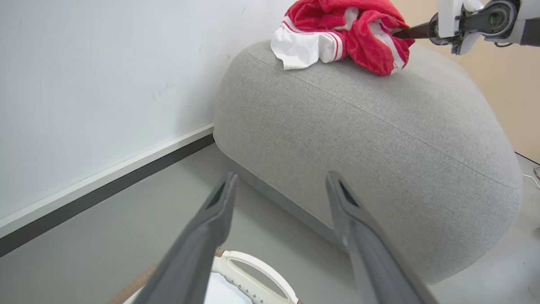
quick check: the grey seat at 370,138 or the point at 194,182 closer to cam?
The grey seat at 370,138.
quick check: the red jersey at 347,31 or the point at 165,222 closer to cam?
The red jersey at 347,31.
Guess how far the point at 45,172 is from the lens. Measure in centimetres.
~35.5 centimetres.
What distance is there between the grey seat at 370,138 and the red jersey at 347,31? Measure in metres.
~0.195 metres.
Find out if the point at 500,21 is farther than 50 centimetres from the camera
No.
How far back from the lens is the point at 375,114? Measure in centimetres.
~32.4 centimetres.
